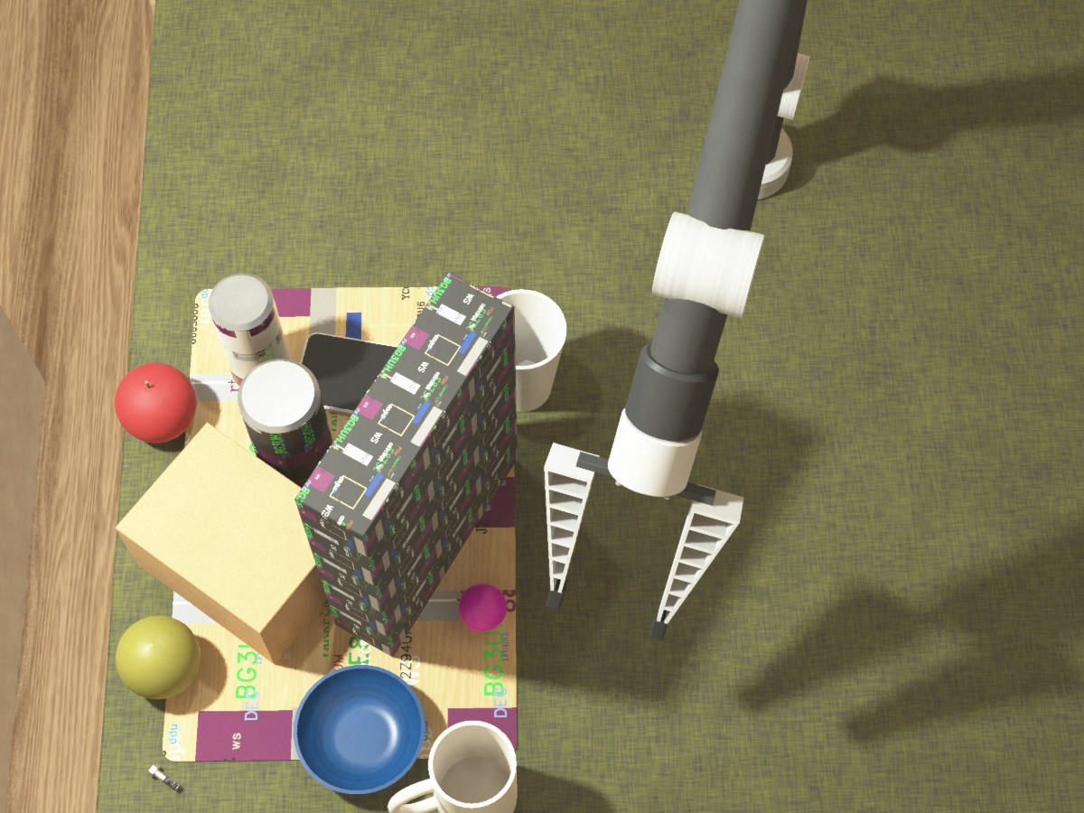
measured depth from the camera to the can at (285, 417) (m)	1.45
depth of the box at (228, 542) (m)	1.44
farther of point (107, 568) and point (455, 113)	point (107, 568)
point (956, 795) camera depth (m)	1.45
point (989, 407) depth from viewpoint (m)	1.59
